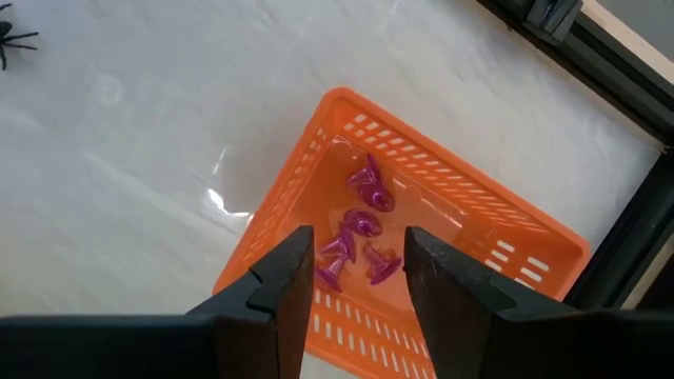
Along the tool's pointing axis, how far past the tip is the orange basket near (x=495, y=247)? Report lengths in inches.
The along-axis distance from the fingertips to the orange basket near (x=495, y=247) works out to 3.6 inches.

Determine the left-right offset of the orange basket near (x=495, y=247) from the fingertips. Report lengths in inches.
The side-to-side move that centers the gripper on the orange basket near (x=495, y=247) is 3.5 inches to the right.

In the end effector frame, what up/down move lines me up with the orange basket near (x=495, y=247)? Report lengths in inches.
In the end effector frame, the vertical misalignment between the approach axis and the orange basket near (x=495, y=247) is 2.2 inches down.

